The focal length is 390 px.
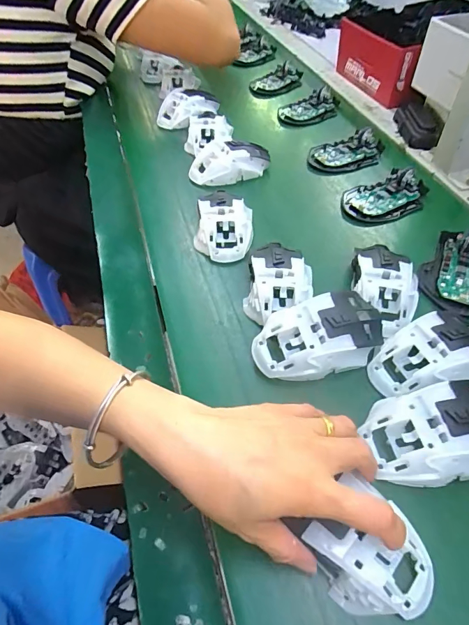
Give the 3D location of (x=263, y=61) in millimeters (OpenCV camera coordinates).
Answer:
(59, -511, 789)

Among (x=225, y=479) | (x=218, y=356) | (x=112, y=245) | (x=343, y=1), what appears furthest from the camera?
(x=343, y=1)

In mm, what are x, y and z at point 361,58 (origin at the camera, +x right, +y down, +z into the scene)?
(220, -438, 671)

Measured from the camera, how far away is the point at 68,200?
0.72 meters

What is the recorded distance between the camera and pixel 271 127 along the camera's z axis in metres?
0.64

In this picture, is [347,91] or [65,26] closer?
[65,26]

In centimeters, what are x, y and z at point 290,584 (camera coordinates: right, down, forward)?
(3.6, 17.6, 25.1)

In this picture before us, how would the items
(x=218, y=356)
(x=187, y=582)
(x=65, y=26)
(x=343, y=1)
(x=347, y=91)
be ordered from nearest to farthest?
(x=187, y=582)
(x=218, y=356)
(x=65, y=26)
(x=347, y=91)
(x=343, y=1)

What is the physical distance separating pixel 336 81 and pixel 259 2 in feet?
1.59

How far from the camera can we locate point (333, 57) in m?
0.79

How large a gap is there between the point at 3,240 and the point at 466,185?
1769 millimetres

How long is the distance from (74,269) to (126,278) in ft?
1.65

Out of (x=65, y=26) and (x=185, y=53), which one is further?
(x=185, y=53)

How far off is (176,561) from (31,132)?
2.364ft

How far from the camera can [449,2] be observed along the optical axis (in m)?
0.68

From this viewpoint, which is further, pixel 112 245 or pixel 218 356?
pixel 112 245

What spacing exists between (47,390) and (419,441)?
0.26 m

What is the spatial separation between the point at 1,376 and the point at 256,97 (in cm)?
65.3

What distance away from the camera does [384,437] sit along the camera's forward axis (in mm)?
295

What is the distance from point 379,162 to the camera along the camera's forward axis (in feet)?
1.85

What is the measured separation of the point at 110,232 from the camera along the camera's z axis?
46.8 cm

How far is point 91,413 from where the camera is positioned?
0.25m

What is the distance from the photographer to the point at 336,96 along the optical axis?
669 mm
